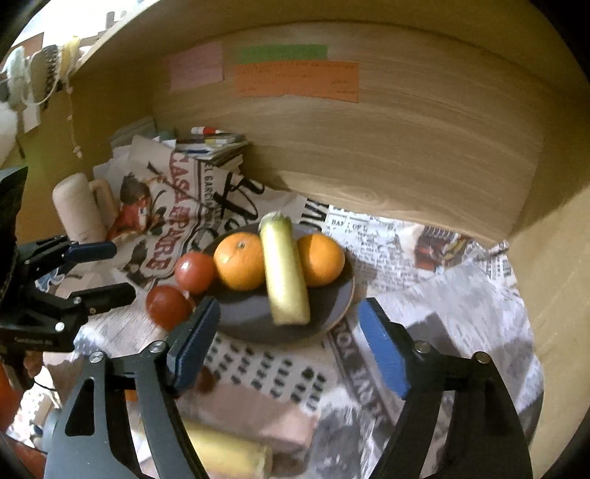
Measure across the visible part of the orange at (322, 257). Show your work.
Actual size ≈ 5.8 cm
Opposite edges: (317, 233), (328, 284)
Size in the image = √((328 - 317)² + (284 - 233)²) = 52 px
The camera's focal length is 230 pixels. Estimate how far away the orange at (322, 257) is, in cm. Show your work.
Distance = focal length × actual size / size in the image = 230 × 5.8 / 52 = 25.7 cm
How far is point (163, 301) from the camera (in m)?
0.20
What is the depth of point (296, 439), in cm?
13.4
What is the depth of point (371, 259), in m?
0.32
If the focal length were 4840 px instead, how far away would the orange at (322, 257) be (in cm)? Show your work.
Distance = focal length × actual size / size in the image = 4840 × 5.8 / 52 = 539.8 cm
